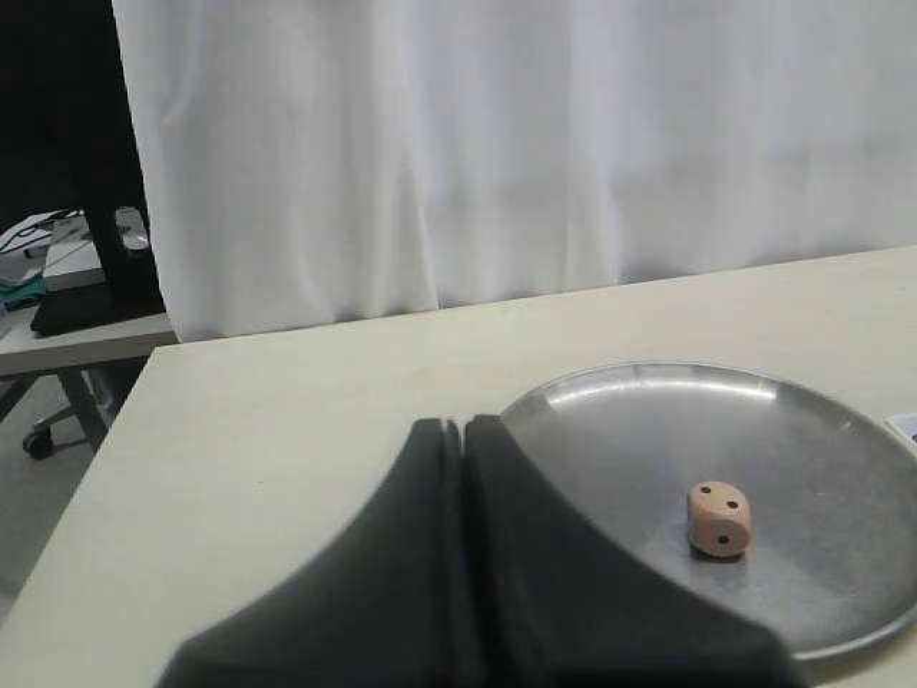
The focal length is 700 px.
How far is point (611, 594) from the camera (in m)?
0.066
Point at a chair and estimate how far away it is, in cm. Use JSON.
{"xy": [40, 443], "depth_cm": 166.5}
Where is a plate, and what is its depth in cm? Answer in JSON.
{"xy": [815, 430], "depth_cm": 46.7}
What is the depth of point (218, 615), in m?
0.374
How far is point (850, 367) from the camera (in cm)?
55.0
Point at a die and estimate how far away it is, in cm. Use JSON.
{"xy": [717, 518], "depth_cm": 37.1}
